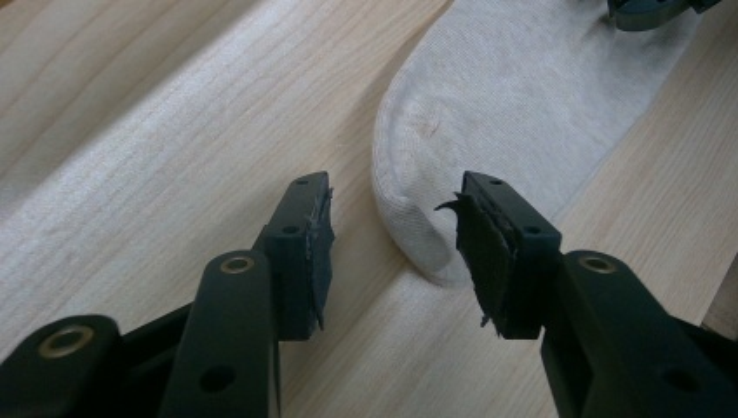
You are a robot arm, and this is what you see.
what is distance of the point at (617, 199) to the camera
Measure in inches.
5.9 inches
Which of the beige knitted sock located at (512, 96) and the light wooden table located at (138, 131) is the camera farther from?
the beige knitted sock
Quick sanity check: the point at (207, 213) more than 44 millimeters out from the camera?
yes
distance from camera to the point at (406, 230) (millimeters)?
121 millimeters
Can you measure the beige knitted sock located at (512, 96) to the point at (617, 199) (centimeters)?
5.9 centimeters
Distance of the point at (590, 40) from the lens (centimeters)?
15.6 centimeters
